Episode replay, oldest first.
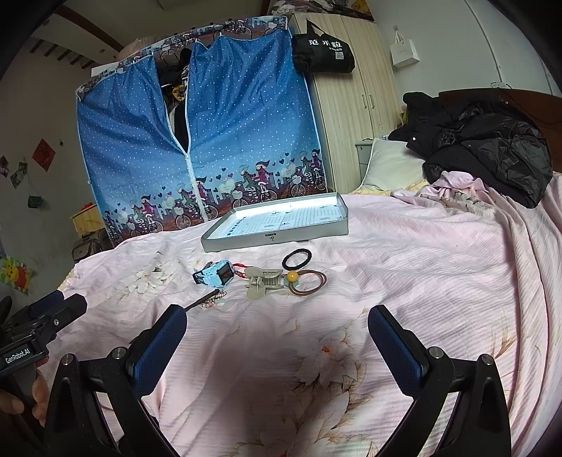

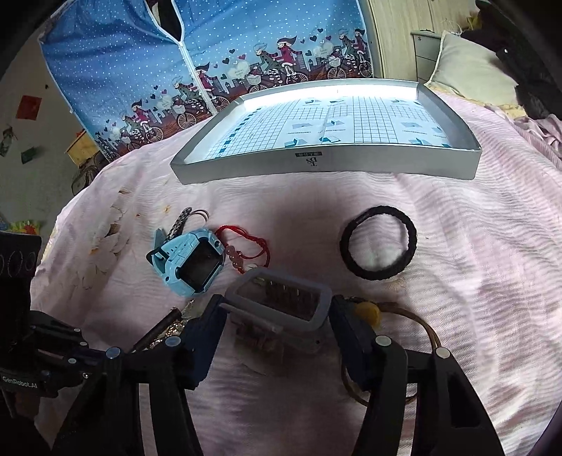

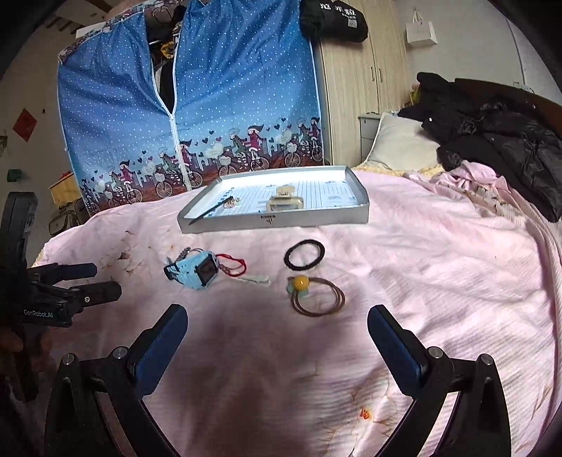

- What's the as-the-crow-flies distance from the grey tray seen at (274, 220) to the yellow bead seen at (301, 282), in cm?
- approx 14.2 cm
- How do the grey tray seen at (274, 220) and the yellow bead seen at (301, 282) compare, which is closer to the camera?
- The yellow bead is nearer the lens.
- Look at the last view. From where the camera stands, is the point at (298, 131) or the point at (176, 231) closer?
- The point at (176, 231) is in front.
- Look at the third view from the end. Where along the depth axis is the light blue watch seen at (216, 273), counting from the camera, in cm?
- Close to 37.2 cm.
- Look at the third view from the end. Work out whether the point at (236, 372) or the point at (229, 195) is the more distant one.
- The point at (229, 195), I'd say.
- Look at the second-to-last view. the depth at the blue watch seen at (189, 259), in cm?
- Around 15.3 cm.
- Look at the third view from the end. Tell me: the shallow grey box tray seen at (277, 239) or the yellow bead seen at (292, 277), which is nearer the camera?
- That would be the yellow bead.
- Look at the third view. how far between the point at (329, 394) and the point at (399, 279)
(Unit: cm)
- Straight line: 15.3 cm.
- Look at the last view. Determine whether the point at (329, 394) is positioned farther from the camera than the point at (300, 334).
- No.
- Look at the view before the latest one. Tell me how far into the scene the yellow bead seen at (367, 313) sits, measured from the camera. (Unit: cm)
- The depth is 10.4 cm.
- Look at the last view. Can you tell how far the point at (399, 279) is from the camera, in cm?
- Looks like 22.0 cm.
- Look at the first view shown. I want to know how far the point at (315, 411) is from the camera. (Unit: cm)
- That's 14.1 cm.
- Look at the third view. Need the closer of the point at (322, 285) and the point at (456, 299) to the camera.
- Closer: the point at (456, 299)
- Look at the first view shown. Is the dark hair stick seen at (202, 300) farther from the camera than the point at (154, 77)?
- No.
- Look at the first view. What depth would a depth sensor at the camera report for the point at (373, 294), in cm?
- Close to 26.6 cm.
